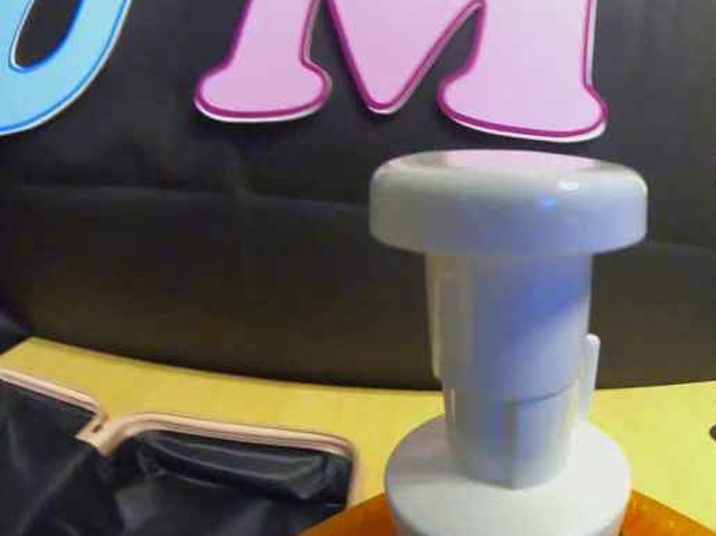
Prompt: Locate a wooden table and estimate the distance from the camera (millimeters). If something is missing from the image, reply "skip".
Response: <680, 460>, 330 mm

Prompt: I'd like to know how much farther the spot at pixel <245, 267> is than the spot at pixel <344, 460> from where the camera is.
Response: Depth difference is 111 mm.

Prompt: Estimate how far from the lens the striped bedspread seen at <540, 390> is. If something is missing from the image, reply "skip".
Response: skip

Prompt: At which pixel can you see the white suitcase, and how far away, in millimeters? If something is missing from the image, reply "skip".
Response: skip

